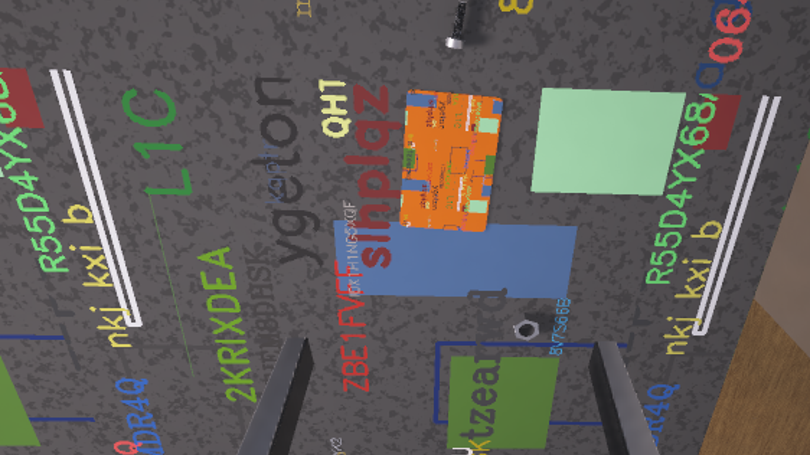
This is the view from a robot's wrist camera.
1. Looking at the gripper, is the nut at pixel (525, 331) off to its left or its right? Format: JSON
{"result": "right"}
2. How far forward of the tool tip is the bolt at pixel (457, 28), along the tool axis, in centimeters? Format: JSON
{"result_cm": 17.3}
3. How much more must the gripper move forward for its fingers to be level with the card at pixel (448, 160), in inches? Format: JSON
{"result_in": 6.5}
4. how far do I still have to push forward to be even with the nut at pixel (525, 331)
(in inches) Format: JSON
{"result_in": 5.5}
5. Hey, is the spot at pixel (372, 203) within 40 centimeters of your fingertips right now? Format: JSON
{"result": true}
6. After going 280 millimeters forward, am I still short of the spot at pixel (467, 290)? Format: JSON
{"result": false}
